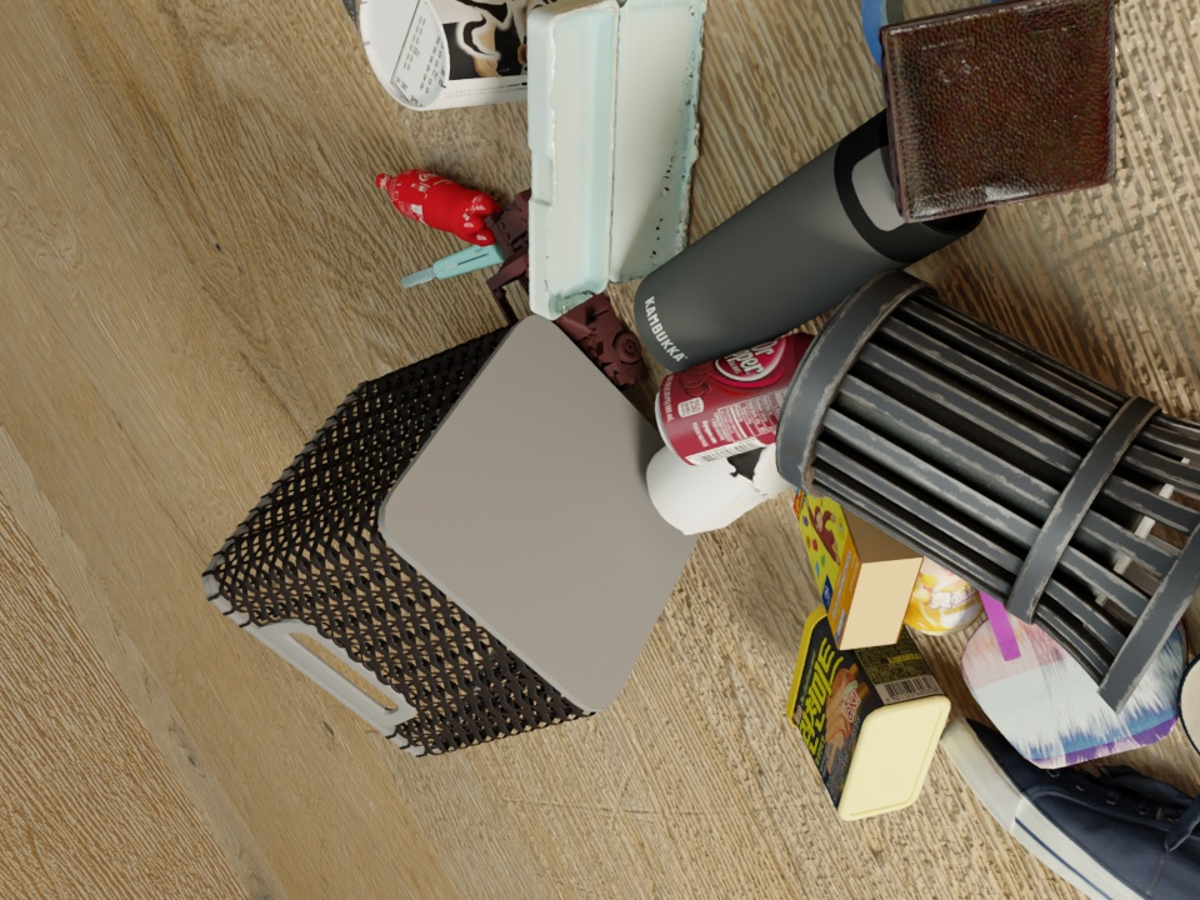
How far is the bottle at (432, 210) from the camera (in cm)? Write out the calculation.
Edge pixels: (375, 182), (491, 230)
Real span parallel to the image plane ≈ 10.3 cm
Span in pixels = √((491 - 375)² + (230 - 182)²) = 126 px
Focal length ≈ 1150 px
Distance from the camera = focal length × real span / span in pixels = 1150 × 10.3 / 126 = 94.0 cm
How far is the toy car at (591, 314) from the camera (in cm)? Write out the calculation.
Edge pixels: (496, 214), (628, 389)
Real span parallel to the image plane ≈ 17.0 cm
Span in pixels = √((628 - 496)² + (389 - 214)²) = 219 px
Distance from the camera = focal length × real span / span in pixels = 1150 × 17.0 / 219 = 89.3 cm
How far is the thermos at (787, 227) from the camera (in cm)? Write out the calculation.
Edge pixels: (635, 324), (982, 212)
Real span parallel to the image plane ≈ 22.6 cm
Span in pixels = √((982 - 635)² + (324 - 212)²) = 365 px
Distance from the camera = focal length × real span / span in pixels = 1150 × 22.6 / 365 = 71.2 cm
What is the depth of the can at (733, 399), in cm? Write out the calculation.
Edge pixels: (655, 397), (810, 344)
Real span parallel to the image plane ≈ 10.6 cm
Span in pixels = √((810 - 655)² + (397 - 344)²) = 164 px
Distance from the camera = focal length × real span / span in pixels = 1150 × 10.6 / 164 = 74.3 cm
